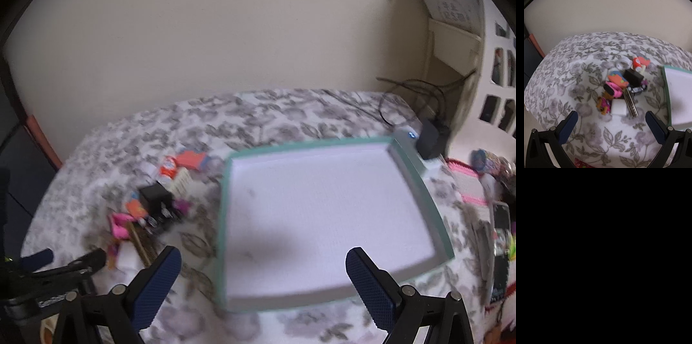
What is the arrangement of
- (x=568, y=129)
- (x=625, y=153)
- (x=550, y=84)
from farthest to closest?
(x=550, y=84), (x=625, y=153), (x=568, y=129)

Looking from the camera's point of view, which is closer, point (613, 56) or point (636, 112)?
point (636, 112)

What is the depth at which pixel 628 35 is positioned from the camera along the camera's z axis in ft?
1.418

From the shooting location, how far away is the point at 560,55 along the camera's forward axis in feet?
1.470

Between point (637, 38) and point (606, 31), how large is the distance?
0.820ft

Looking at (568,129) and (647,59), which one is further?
(647,59)

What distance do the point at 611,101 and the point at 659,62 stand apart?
0.271m

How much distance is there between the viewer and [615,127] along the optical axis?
0.640ft

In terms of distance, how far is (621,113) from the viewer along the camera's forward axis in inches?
7.52

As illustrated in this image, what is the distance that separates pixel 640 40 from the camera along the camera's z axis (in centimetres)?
38.4

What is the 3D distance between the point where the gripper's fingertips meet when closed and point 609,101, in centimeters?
8.8

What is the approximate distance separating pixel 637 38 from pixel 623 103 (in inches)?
15.86

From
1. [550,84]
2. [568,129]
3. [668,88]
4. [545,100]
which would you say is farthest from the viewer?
[550,84]

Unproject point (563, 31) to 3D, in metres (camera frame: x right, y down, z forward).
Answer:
(-0.469, -0.561, 0.600)

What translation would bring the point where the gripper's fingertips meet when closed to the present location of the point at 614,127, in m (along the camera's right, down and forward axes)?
(0.011, 0.076, 0.069)

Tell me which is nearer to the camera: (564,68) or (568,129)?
(568,129)

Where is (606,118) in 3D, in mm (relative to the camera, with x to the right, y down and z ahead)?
(-6, 98, 213)

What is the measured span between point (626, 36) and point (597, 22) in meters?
0.258

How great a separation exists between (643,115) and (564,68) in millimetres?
397

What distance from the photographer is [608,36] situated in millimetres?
454

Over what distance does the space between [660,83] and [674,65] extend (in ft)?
0.489

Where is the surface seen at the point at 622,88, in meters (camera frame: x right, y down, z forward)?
(0.043, 0.014, 0.233)

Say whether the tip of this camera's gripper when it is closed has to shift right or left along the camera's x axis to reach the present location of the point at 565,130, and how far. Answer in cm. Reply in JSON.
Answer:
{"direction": "left", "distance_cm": 5.3}

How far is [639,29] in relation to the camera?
0.405 meters

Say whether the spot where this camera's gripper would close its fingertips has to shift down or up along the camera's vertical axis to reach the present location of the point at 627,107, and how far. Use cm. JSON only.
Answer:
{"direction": "down", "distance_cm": 2.6}

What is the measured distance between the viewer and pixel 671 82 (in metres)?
0.229

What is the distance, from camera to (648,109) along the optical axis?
0.670 ft
